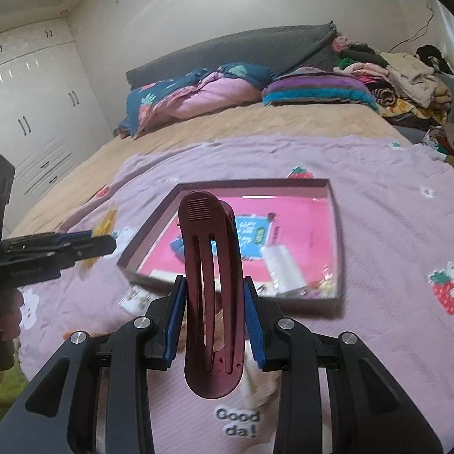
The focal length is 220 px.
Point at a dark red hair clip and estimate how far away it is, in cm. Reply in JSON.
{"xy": [212, 297], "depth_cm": 10.5}
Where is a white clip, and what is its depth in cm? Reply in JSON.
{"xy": [259, 384], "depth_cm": 15.4}
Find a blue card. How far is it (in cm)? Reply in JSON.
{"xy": [252, 238], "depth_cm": 32.0}
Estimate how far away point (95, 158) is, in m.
1.277
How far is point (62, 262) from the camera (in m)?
0.137
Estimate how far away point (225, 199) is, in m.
0.420
